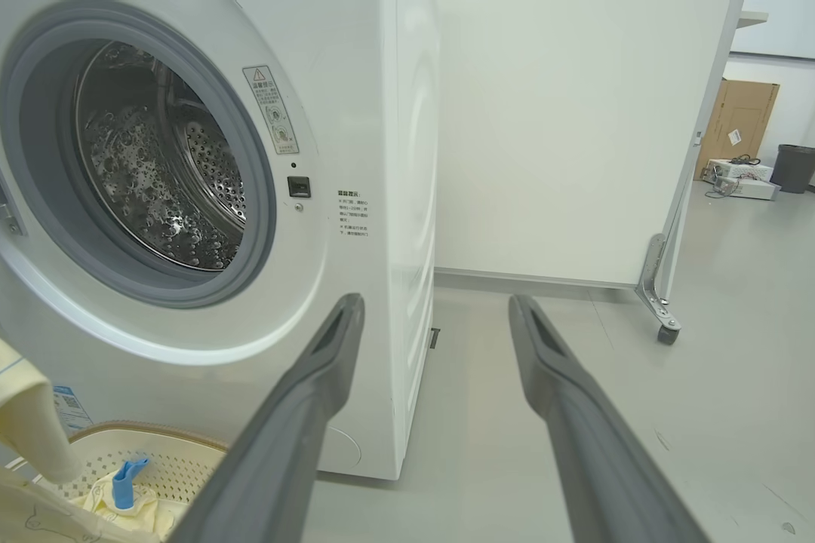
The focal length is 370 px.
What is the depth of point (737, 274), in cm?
109.7
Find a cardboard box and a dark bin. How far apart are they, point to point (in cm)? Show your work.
Cardboard box: at (742, 113), depth ≈ 245.6 cm
Dark bin: at (798, 167), depth ≈ 237.5 cm
Gap across the image ≈ 50.1 cm
Depth gap = 245.6 - 237.5 = 8.1 cm
Distance = sqrt(gap across the image^2 + depth gap^2) = sqrt(50.1^2 + 8.1^2) = 50.8 cm
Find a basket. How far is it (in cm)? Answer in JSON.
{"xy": [165, 444], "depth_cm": 41.8}
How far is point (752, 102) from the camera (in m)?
2.402
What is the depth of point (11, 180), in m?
0.346
